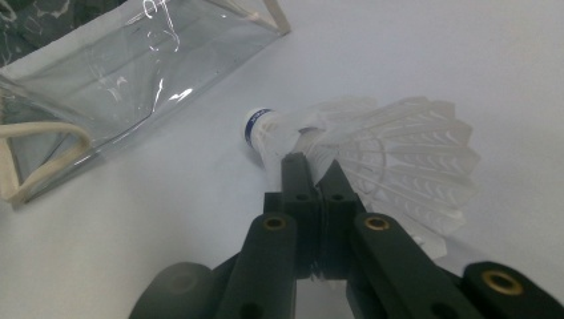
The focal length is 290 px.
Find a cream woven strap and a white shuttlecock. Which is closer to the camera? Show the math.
Cream woven strap: pixel (15, 190), depth ≈ 19.5 cm
White shuttlecock: pixel (397, 144), depth ≈ 12.2 cm
Compare the depths: 12.2 < 19.5
Closer: white shuttlecock
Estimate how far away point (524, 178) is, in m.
0.130
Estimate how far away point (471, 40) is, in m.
0.191
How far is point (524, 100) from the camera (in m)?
0.154
